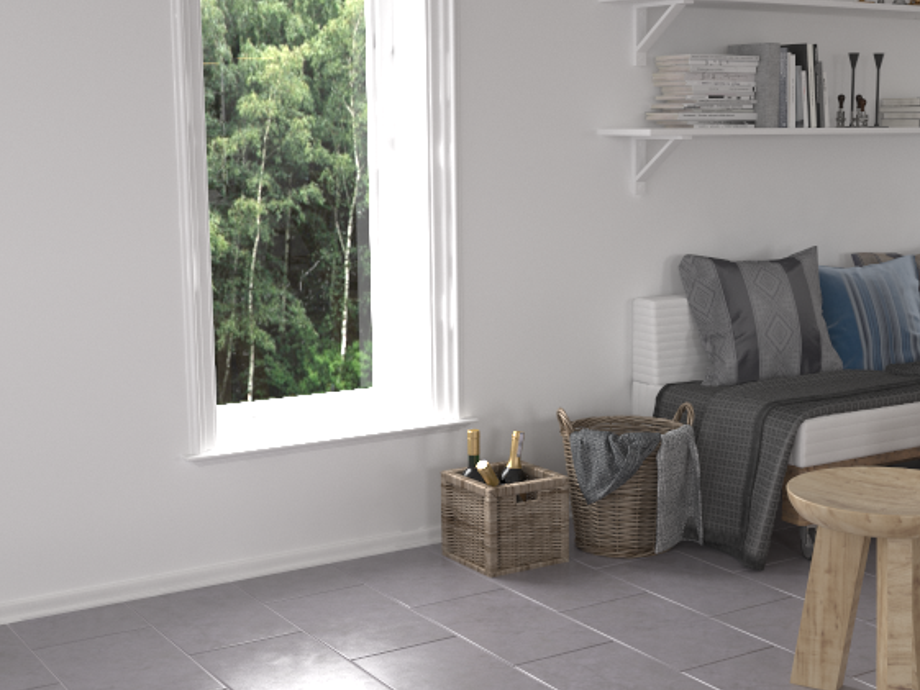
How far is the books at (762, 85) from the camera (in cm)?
477.8
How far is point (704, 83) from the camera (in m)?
4.715
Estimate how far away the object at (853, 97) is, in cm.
509.5
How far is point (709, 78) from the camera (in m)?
4.702
